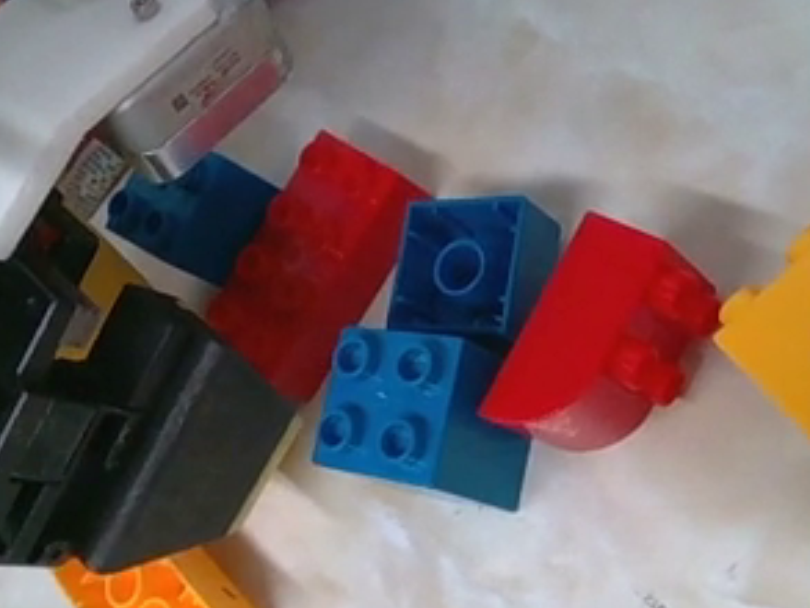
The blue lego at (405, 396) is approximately 42 mm in width.
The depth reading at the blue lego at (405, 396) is 228 mm.
